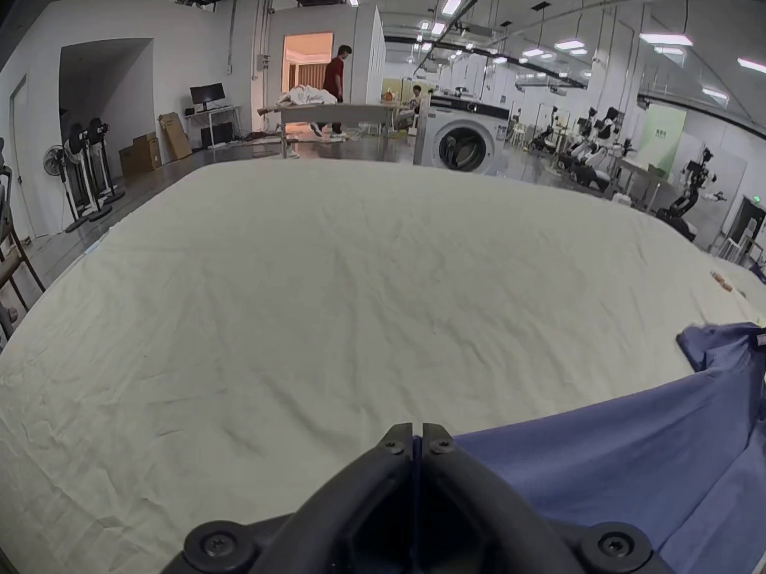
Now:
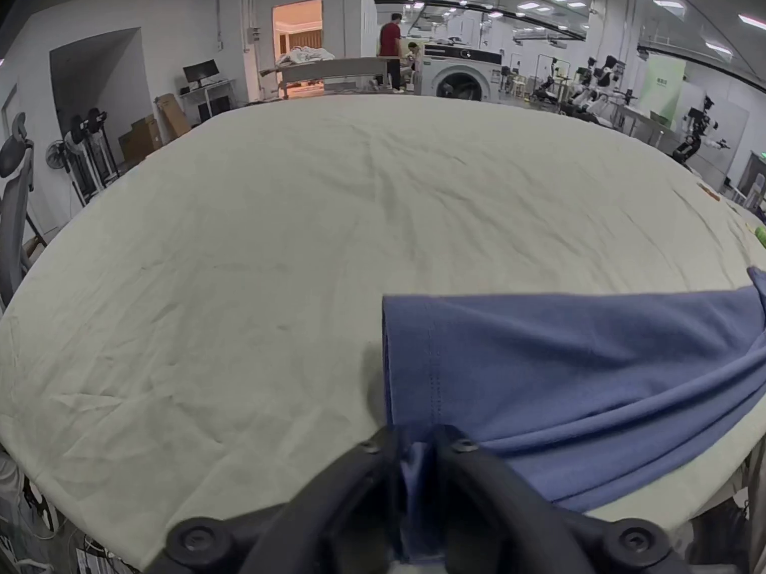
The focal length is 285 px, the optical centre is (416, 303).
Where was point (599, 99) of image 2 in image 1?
[598, 152]
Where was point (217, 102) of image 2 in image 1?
[220, 127]
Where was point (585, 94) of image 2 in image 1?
[584, 146]
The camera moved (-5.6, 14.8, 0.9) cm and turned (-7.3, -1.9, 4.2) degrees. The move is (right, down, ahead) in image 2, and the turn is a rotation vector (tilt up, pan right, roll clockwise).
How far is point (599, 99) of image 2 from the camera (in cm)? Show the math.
In image 1: (598, 152)
Lens distortion: too large to triangulate
Depth: about 335.2 cm
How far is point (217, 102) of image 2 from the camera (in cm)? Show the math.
In image 1: (220, 127)
Lens distortion: too large to triangulate
Depth: about 356.6 cm
